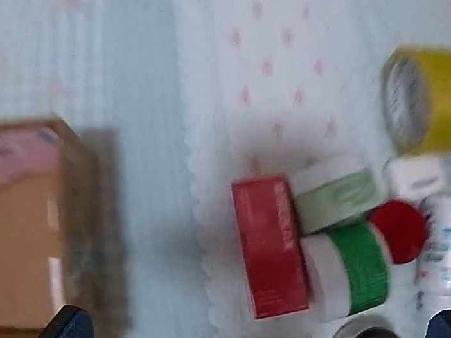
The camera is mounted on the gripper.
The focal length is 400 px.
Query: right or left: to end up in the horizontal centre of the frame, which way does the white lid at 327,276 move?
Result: left
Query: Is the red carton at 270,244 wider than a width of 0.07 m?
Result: No.
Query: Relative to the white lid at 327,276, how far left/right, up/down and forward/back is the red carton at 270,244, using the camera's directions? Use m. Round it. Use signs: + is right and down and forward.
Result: [-0.04, -0.02, 0.01]
